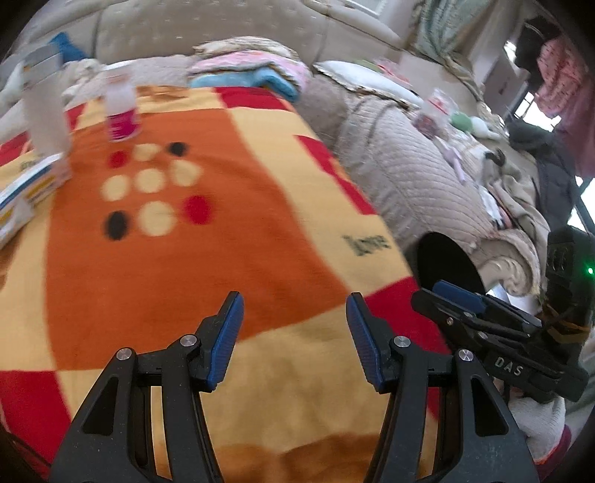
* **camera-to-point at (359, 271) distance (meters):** 0.207
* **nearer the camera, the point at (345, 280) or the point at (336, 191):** point at (345, 280)
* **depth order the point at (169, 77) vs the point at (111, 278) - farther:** point at (169, 77)
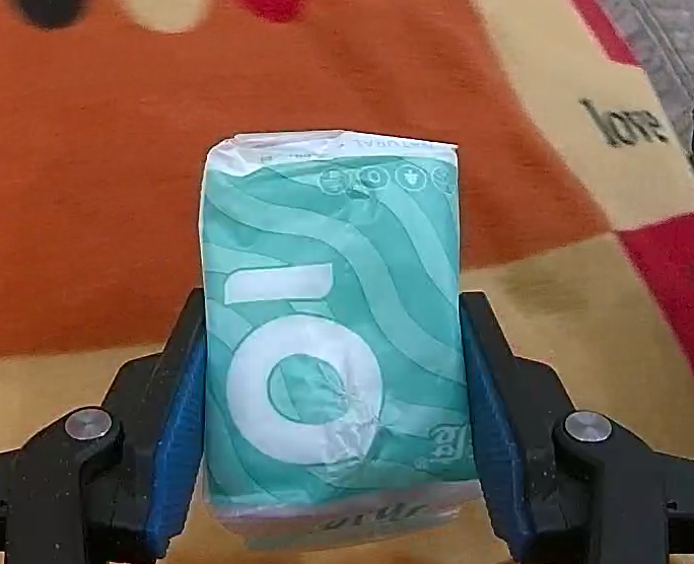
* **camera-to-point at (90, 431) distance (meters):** 0.082
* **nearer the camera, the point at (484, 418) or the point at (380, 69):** point at (484, 418)
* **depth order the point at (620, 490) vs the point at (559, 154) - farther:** point at (559, 154)
